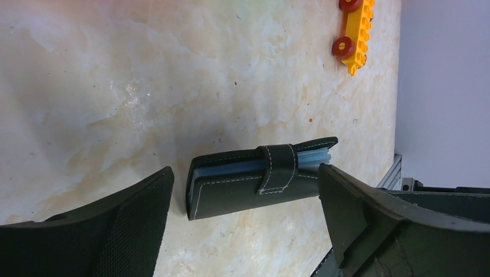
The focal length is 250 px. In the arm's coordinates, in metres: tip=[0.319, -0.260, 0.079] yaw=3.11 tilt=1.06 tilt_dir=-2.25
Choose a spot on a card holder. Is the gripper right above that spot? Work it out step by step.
Card holder: at (238, 190)
Spot straight below the gripper: (247, 170)
Offset right in the picture ≈ 0.004 m
Offset up in the picture ≈ -0.016 m
Picture right, in the arm's axes = (cos(yaw), sin(yaw)) = (cos(3.11), sin(3.11)) = (-1.000, 0.032)
Picture up, in the arm's axes = (-sin(yaw), cos(yaw)) = (-0.032, -1.000)
Move = offset right × picture right + offset up × picture up = 0.004 × (-1.000, 0.032) + (-0.016) × (-0.032, -1.000) = (-0.003, 0.016) m
New position = tip + move = (0.319, -0.260) + (-0.003, 0.016) = (0.316, -0.244) m
Distance to move = √((-0.003)² + 0.016²) = 0.016 m
Lined up (within 0.02 m)? 0.016 < 0.02, so yes
